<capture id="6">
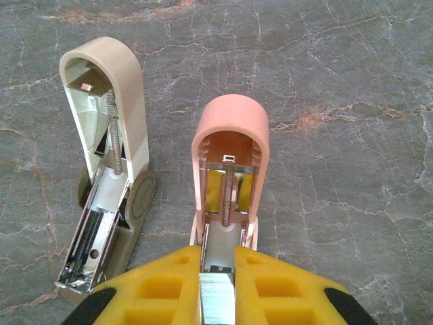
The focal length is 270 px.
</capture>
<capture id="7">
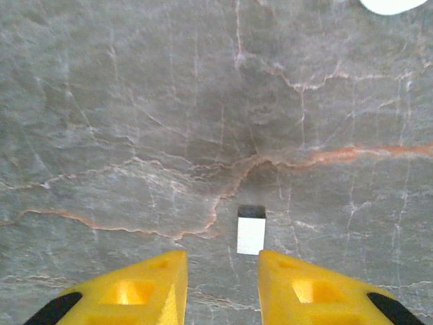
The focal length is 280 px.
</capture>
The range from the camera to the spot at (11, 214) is 143 millimeters.
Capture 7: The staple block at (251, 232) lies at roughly 122 millimeters from the camera.
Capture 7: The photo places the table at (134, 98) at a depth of 115 millimeters.
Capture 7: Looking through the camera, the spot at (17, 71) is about 118 millimeters away.
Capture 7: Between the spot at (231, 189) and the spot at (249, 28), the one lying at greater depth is the spot at (231, 189).
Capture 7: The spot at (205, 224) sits 130 millimeters from the camera.
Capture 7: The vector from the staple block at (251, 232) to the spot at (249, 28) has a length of 83 millimeters.
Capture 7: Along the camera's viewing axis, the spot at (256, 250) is 124 millimeters out.
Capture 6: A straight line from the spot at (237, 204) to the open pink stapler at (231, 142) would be 29 millimeters long.
